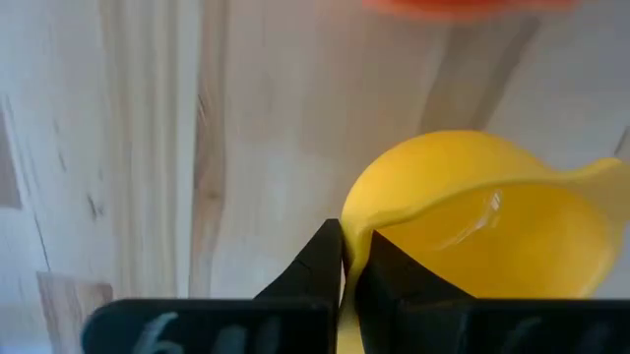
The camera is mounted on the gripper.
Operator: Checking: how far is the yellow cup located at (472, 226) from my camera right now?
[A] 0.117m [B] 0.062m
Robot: [A]
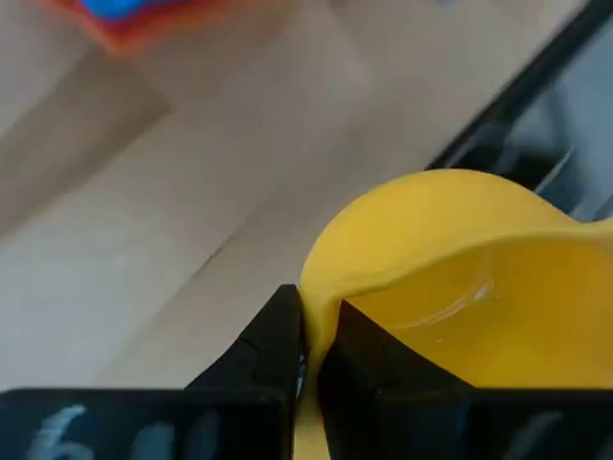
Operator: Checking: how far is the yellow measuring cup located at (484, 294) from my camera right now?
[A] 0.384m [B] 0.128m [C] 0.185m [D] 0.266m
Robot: [B]
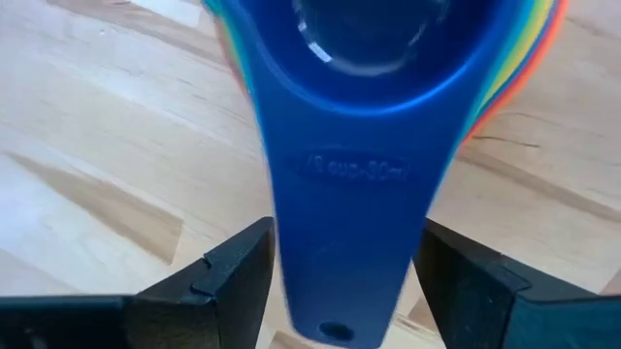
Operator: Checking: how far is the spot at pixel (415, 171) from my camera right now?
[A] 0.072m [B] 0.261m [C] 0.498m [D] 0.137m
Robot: [A]
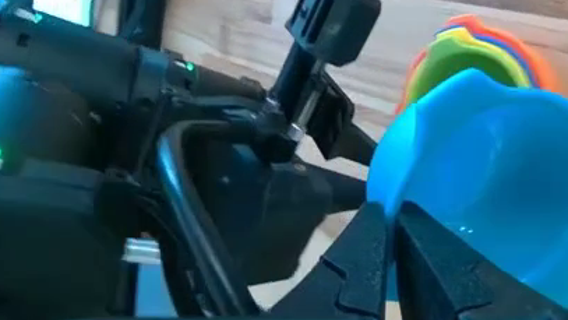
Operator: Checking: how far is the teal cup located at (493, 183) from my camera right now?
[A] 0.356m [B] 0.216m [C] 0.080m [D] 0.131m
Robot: [D]
